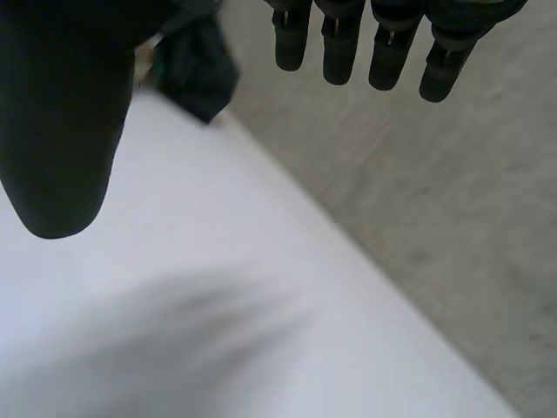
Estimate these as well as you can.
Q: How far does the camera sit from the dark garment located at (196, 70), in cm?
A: 64 centimetres.
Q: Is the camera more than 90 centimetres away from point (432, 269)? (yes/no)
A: No.
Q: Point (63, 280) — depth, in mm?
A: 207 millimetres.
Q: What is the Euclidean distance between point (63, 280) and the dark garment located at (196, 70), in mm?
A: 528 millimetres.
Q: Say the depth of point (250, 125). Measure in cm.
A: 83 centimetres.
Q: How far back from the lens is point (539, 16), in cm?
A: 54 centimetres.
